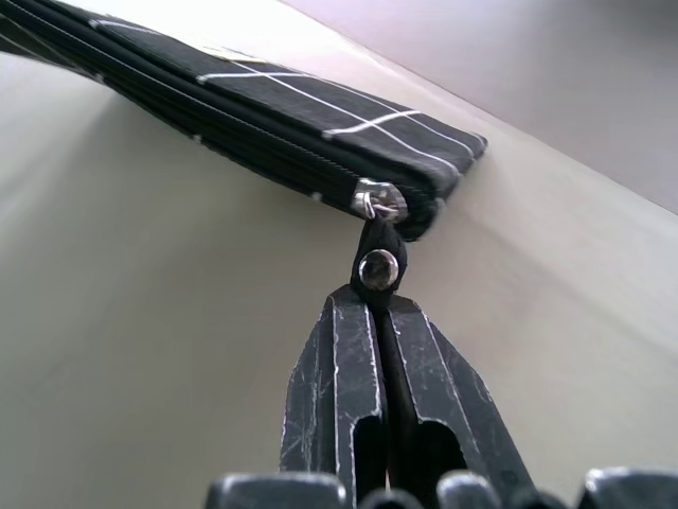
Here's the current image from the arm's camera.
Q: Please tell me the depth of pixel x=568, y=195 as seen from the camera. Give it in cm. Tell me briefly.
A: Roughly 17.7 centimeters from the viewpoint.
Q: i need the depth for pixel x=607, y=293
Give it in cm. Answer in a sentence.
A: The depth is 15.5 centimeters.
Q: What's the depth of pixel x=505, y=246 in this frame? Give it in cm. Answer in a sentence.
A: The depth is 16.5 centimeters.
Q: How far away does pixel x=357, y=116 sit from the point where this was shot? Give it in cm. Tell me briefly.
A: Depth: 12.7 centimeters.
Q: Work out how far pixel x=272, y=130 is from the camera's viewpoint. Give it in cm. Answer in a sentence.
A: Pixel x=272, y=130 sits about 9.6 centimeters away.
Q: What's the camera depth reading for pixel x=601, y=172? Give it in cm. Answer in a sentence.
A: The camera is 18.2 centimeters from pixel x=601, y=172.
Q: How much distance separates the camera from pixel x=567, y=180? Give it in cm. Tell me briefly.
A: Close to 18.1 centimeters.
